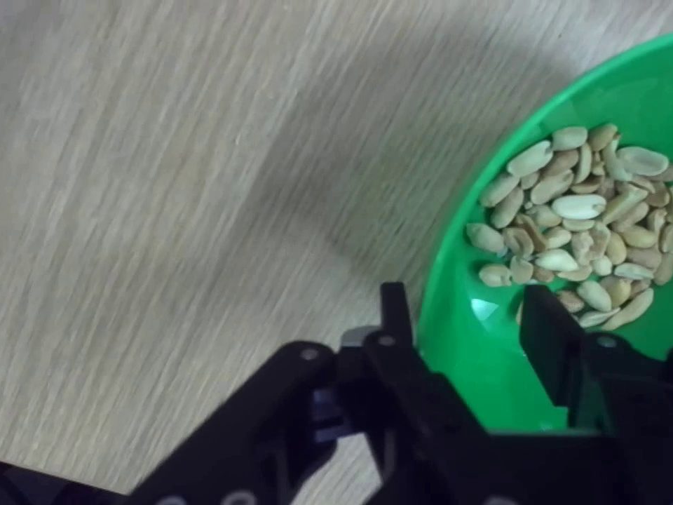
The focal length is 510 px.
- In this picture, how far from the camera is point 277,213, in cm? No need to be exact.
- About 18cm
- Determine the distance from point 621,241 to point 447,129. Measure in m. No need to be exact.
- About 0.08m
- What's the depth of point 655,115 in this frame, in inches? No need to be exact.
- About 6in
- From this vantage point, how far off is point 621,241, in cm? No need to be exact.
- About 18cm
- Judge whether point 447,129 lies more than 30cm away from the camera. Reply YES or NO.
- NO
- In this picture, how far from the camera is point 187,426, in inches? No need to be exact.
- About 8in
